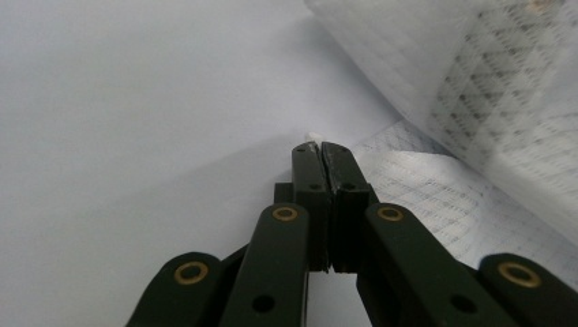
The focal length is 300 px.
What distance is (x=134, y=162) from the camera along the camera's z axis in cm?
10.6

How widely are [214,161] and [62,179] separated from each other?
0.05 metres

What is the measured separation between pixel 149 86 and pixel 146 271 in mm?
70

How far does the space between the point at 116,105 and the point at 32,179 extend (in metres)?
0.04

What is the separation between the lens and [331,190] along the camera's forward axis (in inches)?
3.23

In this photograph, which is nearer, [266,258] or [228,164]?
[266,258]

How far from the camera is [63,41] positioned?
118mm

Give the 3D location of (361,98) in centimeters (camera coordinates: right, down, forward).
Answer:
(3.3, -3.0, 13.6)

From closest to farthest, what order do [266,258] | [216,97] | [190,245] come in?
[266,258] → [190,245] → [216,97]

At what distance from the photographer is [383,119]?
13.5cm

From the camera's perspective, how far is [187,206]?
0.341 ft

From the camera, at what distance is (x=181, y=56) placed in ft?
0.41

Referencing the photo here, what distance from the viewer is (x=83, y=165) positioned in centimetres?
10.4

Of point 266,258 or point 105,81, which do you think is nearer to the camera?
point 266,258

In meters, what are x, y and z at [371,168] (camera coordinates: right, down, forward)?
(0.033, 0.002, 0.121)

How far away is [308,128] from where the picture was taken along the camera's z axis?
12.4cm

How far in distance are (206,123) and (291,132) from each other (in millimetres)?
34

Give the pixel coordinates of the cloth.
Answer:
[479,123]
